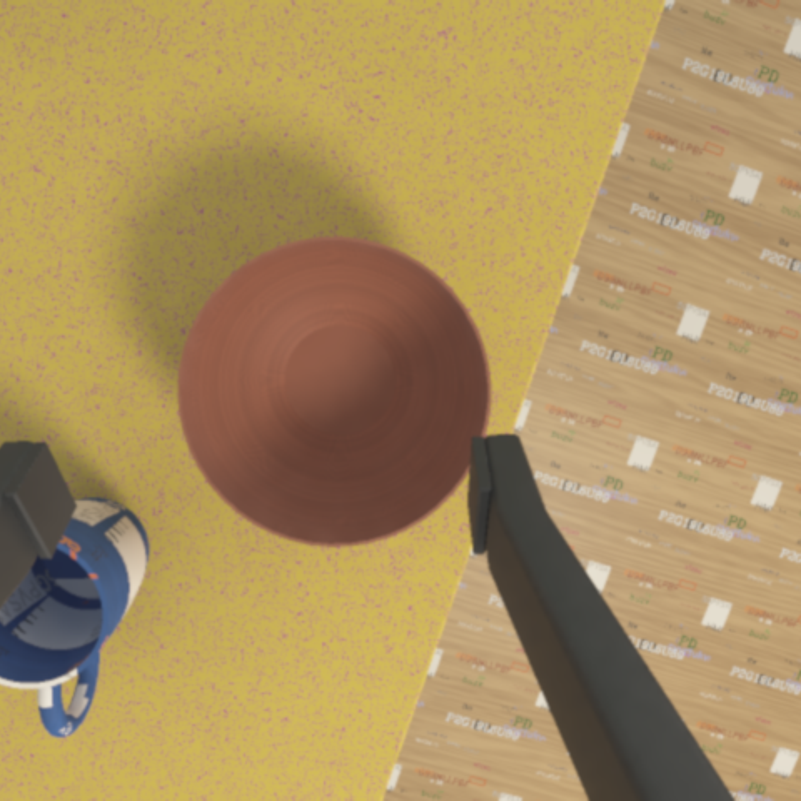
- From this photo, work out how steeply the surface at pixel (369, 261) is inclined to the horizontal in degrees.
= 69
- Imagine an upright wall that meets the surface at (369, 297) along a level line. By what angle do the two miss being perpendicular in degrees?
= 45
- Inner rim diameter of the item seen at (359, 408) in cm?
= 13.3
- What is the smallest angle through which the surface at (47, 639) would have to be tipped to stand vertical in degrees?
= 3
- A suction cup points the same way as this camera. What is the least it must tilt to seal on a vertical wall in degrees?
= 81
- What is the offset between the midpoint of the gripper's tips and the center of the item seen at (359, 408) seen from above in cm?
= 1.1
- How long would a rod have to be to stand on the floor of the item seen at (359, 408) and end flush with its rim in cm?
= 6.3
